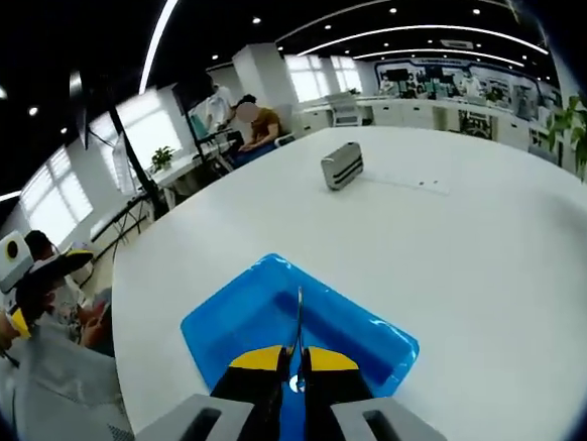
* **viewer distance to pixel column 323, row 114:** 277 centimeters
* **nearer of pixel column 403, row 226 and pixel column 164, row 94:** pixel column 403, row 226
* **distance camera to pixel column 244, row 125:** 218 centimeters
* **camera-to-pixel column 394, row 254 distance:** 23 centimeters
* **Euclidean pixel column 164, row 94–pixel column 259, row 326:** 467 centimeters
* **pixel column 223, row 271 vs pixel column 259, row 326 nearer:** pixel column 259, row 326
